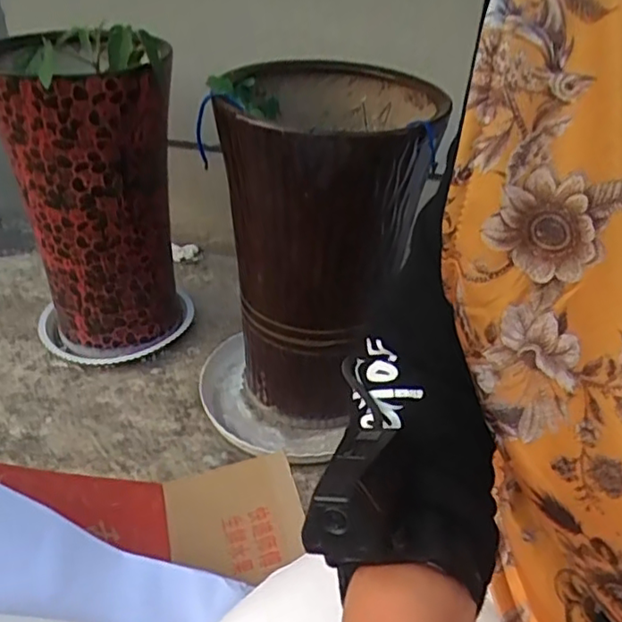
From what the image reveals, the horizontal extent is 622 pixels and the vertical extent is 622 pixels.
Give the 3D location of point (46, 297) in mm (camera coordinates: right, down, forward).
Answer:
(-537, -28, 1261)

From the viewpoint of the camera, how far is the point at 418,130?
0.71 m

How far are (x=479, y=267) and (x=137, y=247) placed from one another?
0.85 meters

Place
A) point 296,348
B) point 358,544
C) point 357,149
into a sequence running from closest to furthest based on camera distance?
1. point 358,544
2. point 357,149
3. point 296,348

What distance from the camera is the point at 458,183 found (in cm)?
24.4

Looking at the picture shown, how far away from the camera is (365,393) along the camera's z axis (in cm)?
35.4

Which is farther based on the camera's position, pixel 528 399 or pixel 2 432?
pixel 2 432

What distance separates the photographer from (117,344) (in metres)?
1.08

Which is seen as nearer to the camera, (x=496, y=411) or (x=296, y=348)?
(x=496, y=411)

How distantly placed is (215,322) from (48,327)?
0.993 ft

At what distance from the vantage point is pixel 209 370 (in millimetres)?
1065

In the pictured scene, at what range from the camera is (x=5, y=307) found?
121.0 cm

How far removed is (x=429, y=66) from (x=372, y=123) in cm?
18.5

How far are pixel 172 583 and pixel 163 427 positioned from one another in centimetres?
39.4

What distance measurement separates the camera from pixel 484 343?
254mm

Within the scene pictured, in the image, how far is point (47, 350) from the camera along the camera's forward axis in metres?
1.11

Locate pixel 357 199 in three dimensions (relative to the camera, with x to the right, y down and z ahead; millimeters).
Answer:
(55, -132, 735)

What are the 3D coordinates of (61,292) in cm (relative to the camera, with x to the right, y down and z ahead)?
(-42.0, -3.1, 104.2)

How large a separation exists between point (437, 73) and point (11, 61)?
635mm

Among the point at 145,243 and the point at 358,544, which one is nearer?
the point at 358,544

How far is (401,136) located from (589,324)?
0.51 meters

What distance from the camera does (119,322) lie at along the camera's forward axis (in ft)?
3.49

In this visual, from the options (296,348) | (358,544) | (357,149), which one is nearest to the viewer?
(358,544)
